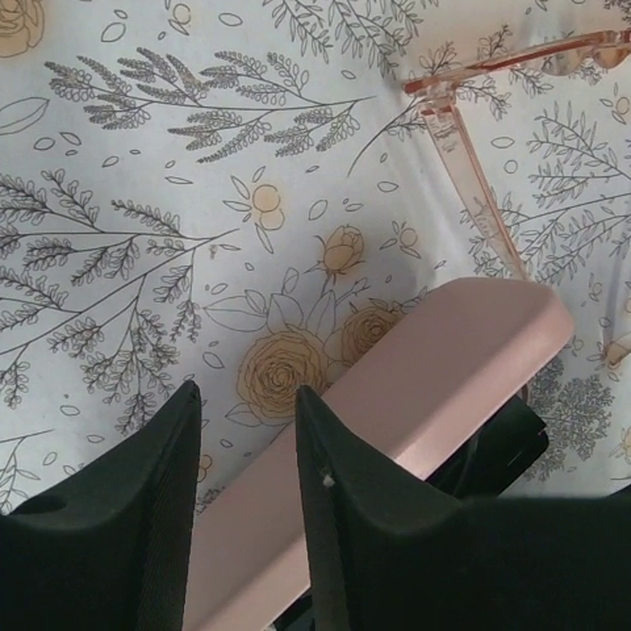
For this frame, decide whether the end effector is aligned with the pink case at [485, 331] to within 32 mm. Yes or no?
=> no
How far does the arm still need to advance before the fingertips are even with the pink case? Roughly is fine.
=> 26 mm
